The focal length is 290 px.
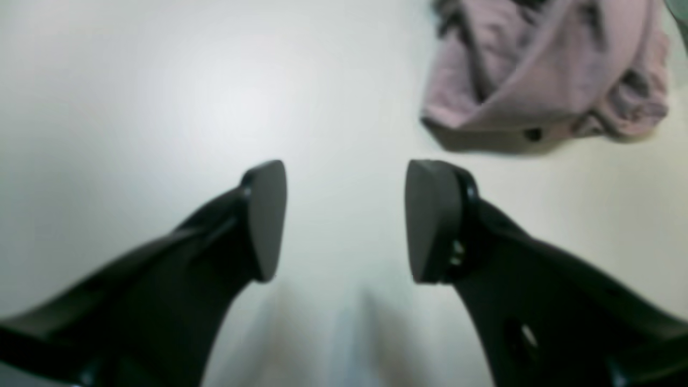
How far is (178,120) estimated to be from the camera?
204 millimetres

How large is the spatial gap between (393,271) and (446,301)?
0.168ft

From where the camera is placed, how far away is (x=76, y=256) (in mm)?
175

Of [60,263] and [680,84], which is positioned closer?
[60,263]

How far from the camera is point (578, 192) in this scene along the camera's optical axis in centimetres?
27.9

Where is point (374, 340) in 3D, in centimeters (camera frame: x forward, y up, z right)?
(21.1, -10.4, 1.8)

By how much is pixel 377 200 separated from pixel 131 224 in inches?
6.58

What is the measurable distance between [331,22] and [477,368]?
306mm

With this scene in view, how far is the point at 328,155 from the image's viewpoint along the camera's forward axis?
0.741ft

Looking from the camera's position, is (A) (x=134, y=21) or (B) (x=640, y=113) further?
(B) (x=640, y=113)

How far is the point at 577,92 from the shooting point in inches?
9.87

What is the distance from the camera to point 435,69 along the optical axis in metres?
0.26

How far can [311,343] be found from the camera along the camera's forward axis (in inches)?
7.87

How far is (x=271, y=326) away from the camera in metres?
0.20

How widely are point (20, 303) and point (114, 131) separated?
0.374ft

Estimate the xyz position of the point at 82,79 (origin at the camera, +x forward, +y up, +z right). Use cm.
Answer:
(19.4, 7.9, -18.0)

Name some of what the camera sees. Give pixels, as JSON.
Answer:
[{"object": "t-shirt", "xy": [543, 81]}]
